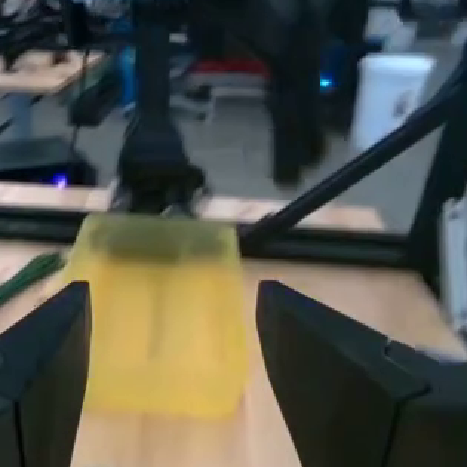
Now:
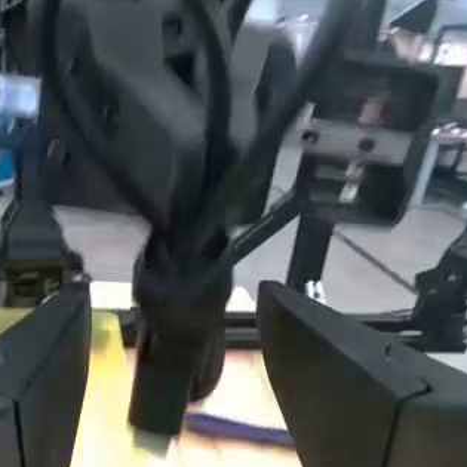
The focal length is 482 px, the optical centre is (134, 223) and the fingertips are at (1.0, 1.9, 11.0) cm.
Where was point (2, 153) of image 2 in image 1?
[128, 65]
